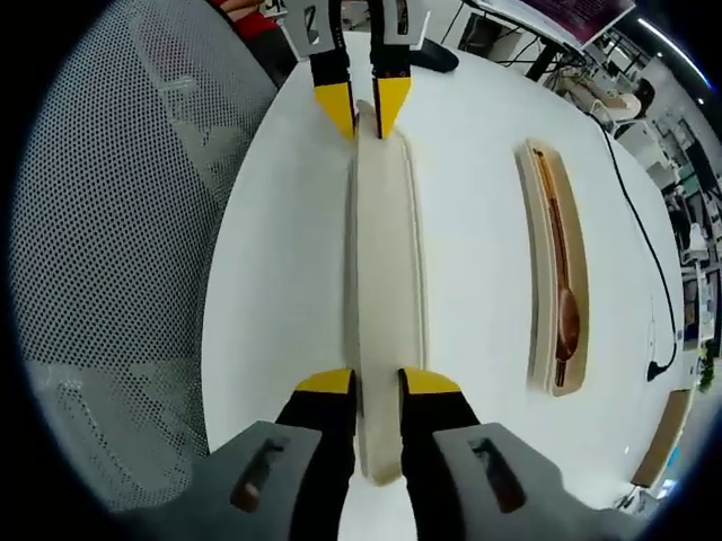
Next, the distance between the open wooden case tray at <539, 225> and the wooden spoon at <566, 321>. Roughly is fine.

3 inches

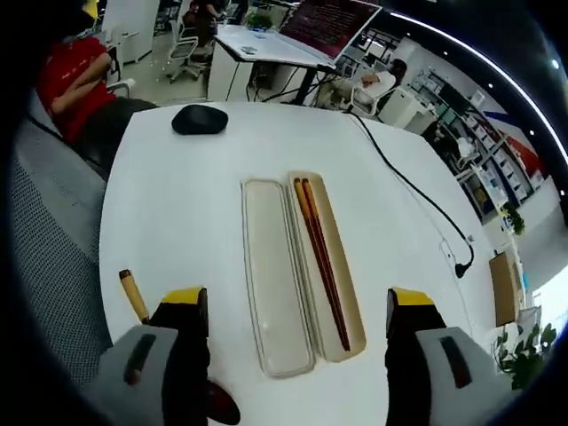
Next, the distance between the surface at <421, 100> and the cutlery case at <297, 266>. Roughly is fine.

181 inches

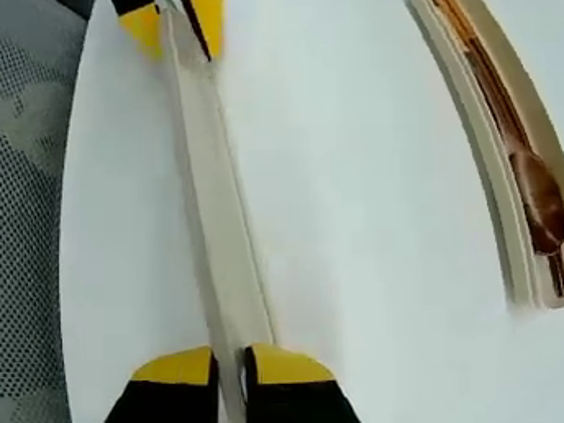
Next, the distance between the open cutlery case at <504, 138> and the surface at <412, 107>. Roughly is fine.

2 inches

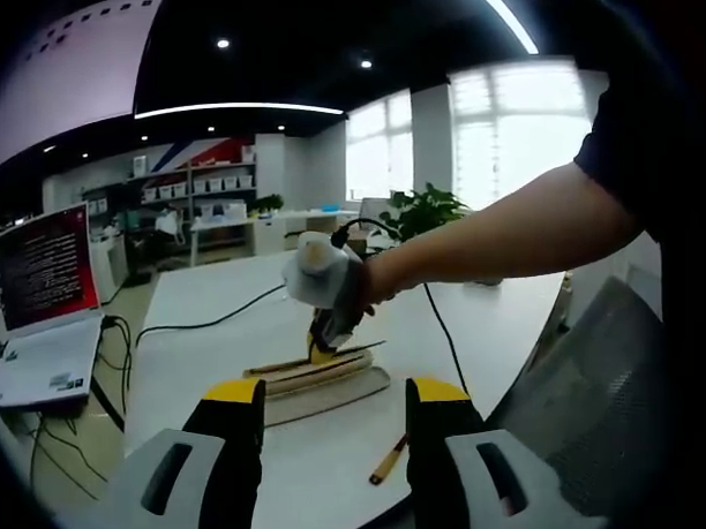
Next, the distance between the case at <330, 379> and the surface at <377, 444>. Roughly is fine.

6 inches

